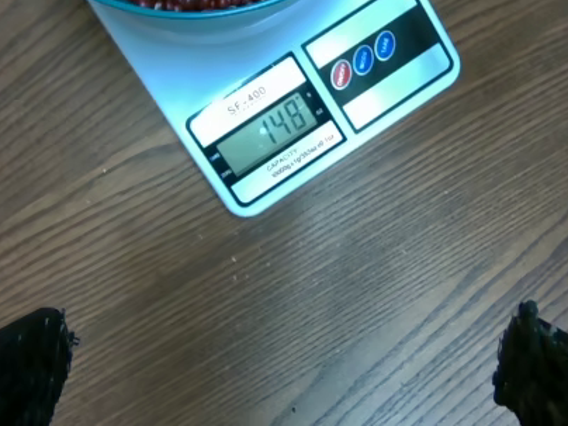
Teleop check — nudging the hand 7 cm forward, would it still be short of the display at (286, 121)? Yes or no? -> yes
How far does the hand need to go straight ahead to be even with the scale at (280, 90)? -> 6.6 in
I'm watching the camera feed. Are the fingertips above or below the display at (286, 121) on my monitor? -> below
